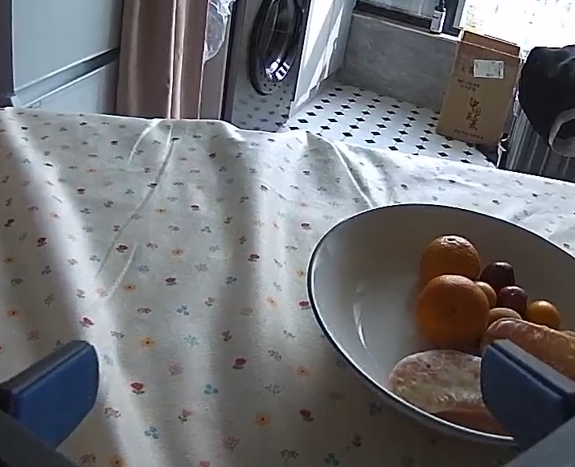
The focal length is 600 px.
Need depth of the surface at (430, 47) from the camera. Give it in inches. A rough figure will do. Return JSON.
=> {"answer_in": 104}
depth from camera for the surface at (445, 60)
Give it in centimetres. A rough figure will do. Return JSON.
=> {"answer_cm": 264}
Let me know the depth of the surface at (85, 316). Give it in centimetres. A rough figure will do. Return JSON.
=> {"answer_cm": 31}
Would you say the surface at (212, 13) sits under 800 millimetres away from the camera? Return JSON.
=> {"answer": false}
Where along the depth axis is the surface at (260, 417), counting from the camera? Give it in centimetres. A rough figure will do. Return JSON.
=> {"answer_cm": 28}
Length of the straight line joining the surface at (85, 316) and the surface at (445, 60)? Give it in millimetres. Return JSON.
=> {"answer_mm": 2618}
